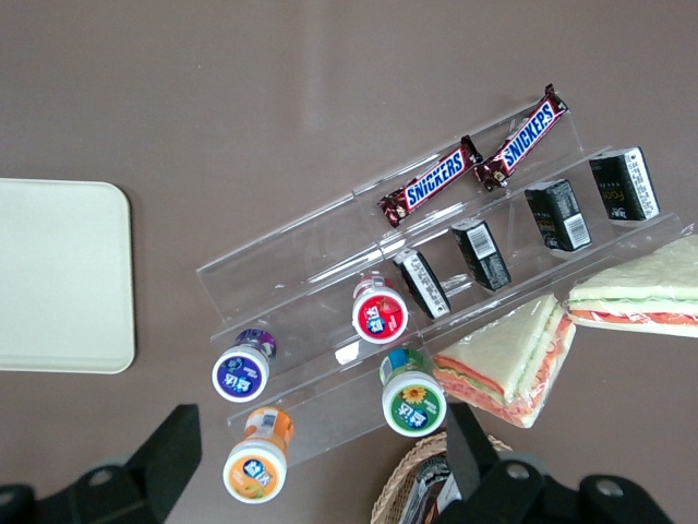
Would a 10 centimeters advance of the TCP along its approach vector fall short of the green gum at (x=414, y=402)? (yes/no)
yes
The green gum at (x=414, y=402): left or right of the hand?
right
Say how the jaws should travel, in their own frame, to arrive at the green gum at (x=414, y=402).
6.1 centimeters to the right, then 9.3 centimeters down, then 19.8 centimeters forward
